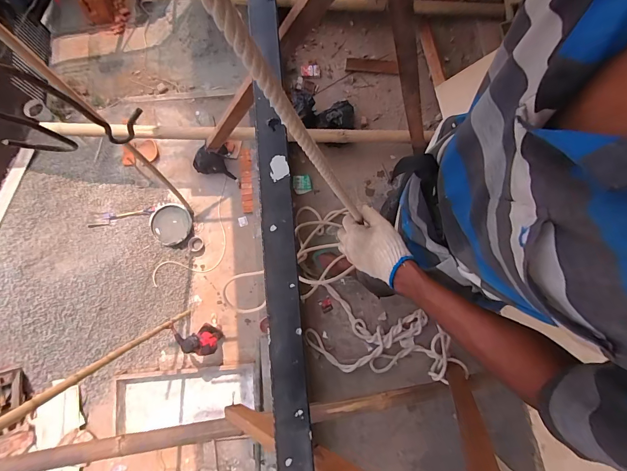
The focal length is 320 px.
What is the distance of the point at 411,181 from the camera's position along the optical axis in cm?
52.8

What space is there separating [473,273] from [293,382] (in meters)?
0.330

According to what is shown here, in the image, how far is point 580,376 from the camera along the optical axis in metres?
0.309

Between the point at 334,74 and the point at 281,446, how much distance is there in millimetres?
1578

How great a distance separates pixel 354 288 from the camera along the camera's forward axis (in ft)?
4.858

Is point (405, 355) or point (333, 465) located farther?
point (405, 355)

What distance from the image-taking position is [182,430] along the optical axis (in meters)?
1.104

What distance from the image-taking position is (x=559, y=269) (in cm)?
24.2

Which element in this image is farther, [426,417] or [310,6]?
[426,417]

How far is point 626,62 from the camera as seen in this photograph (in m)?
0.182

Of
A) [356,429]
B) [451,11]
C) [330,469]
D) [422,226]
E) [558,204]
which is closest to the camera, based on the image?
[558,204]

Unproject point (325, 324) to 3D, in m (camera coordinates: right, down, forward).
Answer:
(0.049, 0.379, 1.422)

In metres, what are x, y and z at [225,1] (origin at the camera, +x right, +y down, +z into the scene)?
(-0.044, -0.117, 0.155)

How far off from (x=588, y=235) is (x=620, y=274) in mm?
27

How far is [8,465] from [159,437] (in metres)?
0.453

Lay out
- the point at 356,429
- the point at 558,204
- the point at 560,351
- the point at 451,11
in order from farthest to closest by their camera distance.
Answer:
1. the point at 451,11
2. the point at 356,429
3. the point at 560,351
4. the point at 558,204

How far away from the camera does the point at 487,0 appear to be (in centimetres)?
155.7

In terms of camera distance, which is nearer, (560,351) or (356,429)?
(560,351)

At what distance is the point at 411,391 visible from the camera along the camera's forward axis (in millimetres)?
1220

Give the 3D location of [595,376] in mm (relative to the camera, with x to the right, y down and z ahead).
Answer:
(241, 120, 295)

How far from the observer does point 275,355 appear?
0.554 metres

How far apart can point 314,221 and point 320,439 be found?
86.4 centimetres

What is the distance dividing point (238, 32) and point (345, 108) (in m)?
1.373
